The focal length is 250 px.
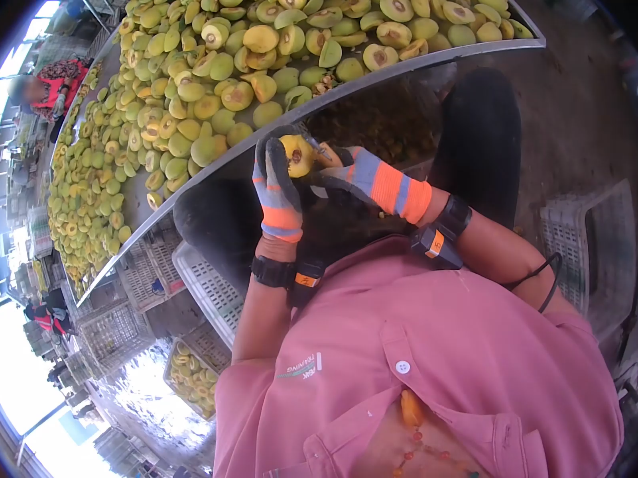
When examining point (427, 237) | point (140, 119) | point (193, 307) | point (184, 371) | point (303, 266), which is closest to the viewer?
point (427, 237)

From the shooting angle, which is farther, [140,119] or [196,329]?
[196,329]

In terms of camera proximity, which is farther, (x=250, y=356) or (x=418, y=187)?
(x=250, y=356)

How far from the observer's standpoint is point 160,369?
5.049ft

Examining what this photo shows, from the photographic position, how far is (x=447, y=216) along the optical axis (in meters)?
0.258

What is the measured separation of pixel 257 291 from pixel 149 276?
1.108 m

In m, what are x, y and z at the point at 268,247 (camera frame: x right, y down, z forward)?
(-0.065, 0.011, 0.314)

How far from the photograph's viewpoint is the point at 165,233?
88.5 centimetres

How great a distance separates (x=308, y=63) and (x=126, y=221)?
75.6cm

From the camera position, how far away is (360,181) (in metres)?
0.268

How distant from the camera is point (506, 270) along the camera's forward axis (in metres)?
0.236

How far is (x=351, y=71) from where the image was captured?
0.339m

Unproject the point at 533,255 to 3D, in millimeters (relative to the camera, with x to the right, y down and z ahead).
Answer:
(281, 17, 229)

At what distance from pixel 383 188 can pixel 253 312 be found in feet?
0.802

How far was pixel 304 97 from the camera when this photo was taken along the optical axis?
1.226 feet

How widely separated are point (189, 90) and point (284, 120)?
0.744ft

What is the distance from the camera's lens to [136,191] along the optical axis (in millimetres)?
589

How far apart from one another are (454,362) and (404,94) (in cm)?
65.8

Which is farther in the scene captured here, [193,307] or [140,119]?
[193,307]

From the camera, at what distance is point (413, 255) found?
11.79 inches

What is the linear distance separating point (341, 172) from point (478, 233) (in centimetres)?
18.2

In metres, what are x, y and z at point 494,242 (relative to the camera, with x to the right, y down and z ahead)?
(0.212, 0.002, 0.242)

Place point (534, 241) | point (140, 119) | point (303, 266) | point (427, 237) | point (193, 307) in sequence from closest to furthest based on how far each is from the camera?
point (427, 237) < point (303, 266) < point (140, 119) < point (534, 241) < point (193, 307)
